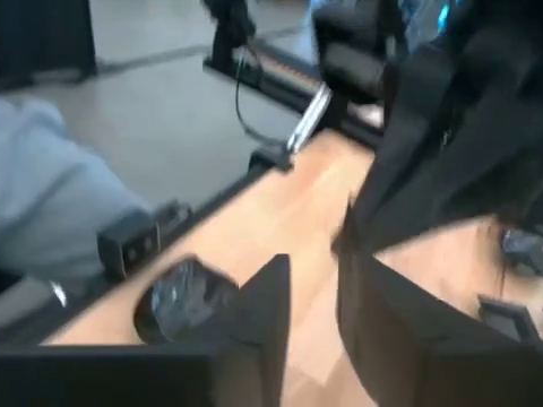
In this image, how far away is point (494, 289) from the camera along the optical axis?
43.0 cm

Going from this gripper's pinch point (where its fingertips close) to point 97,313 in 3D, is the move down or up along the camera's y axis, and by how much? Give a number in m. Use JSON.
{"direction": "down", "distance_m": 0.072}

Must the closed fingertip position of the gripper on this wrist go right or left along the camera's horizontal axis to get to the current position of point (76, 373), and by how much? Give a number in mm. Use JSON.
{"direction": "left", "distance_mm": 35}

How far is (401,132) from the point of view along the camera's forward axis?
0.139 metres

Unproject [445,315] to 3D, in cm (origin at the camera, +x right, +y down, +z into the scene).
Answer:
(3.2, 2.1, 6.6)

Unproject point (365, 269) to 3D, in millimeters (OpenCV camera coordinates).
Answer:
(24, 17, 92)

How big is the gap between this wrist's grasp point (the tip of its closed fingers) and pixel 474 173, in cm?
6.3

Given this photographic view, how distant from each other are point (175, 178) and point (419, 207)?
5.481ft

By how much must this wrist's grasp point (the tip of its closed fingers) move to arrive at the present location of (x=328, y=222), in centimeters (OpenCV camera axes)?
(5.7, 0.4, 35.3)

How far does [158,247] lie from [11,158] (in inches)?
12.61

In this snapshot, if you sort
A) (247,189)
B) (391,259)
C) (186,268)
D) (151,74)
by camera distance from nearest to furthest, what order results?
(186,268)
(391,259)
(247,189)
(151,74)

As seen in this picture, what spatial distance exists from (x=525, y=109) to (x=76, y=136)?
2.002 meters

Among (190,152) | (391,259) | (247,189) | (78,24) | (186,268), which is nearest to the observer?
(186,268)

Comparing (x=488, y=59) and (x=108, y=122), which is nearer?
(x=488, y=59)

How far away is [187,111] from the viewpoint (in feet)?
7.265

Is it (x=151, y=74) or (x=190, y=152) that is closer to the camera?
(x=190, y=152)

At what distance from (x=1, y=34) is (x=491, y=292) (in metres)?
2.323

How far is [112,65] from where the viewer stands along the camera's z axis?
246.8 cm

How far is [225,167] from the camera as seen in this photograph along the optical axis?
6.100 feet

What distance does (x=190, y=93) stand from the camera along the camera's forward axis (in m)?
2.403

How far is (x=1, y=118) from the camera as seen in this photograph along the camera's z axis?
55.7 centimetres

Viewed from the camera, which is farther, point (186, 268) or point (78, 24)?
point (78, 24)

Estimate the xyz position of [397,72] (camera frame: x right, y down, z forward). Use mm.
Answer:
(51, -52, 144)

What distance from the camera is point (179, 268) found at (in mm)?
329

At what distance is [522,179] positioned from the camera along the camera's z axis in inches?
4.99

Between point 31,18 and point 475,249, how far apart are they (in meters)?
2.306

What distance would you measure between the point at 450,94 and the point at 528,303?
0.410m
